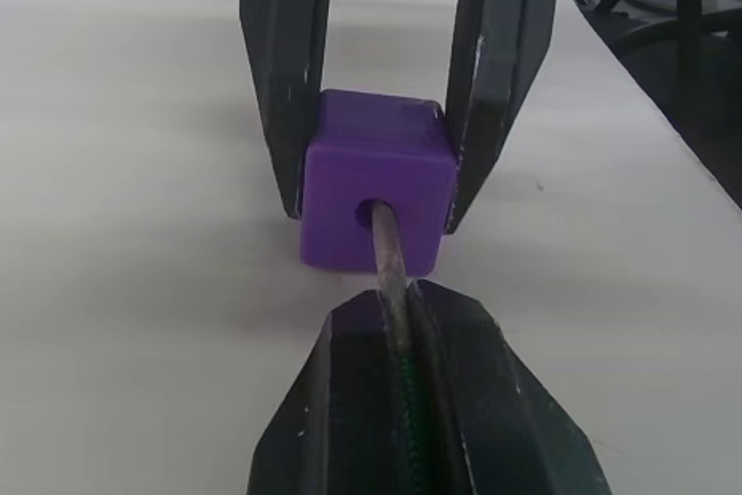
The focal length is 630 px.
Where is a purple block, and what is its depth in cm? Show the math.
Pixel: (377, 181)
Edge pixels: (303, 176), (454, 192)
Size in the image = √((454 − 303)² + (192 − 176)²) = 152 px
Actual size ≈ 2.8 cm
Distance from the camera = focal length × actual size / size in the image = 630 × 2.8 / 152 = 11.6 cm
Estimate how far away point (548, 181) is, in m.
0.170
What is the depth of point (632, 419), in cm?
11.2
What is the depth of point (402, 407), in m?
0.066
